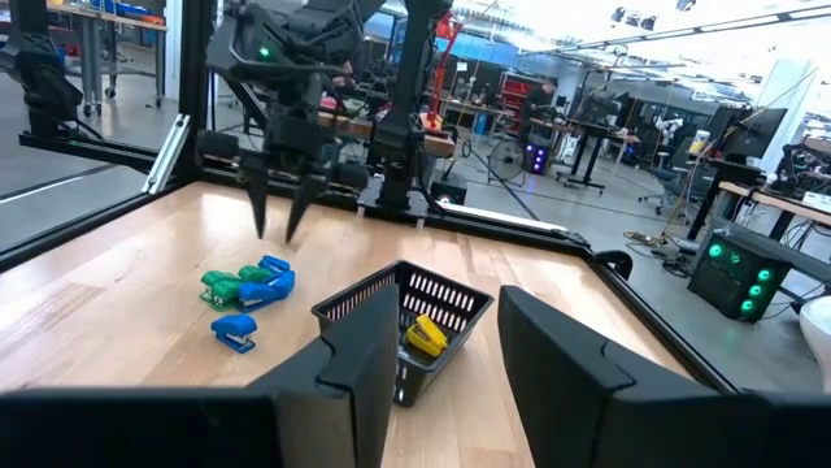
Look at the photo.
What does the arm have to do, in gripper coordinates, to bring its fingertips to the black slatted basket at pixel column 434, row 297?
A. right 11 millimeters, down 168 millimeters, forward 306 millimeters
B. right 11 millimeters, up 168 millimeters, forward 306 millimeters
A
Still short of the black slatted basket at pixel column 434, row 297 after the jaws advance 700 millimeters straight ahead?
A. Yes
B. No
B
